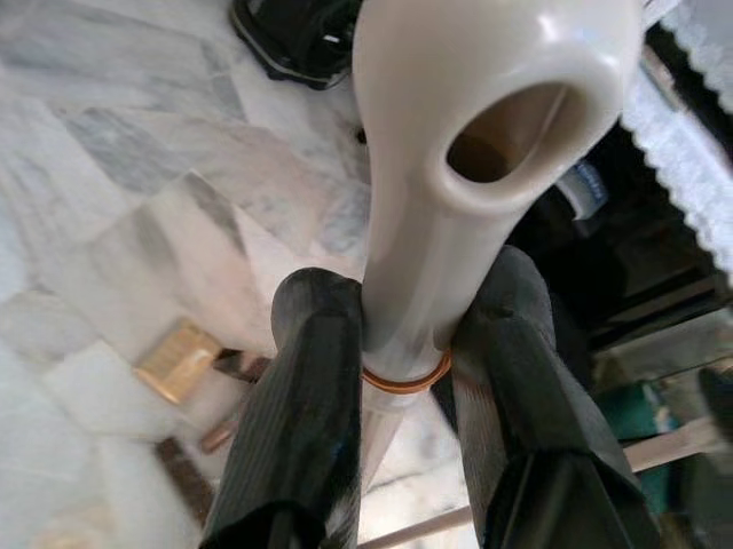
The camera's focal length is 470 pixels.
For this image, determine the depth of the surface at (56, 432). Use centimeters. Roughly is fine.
67
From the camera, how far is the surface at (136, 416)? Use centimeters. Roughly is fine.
75
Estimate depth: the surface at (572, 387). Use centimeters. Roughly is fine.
7
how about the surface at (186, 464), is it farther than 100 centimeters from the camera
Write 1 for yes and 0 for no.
0
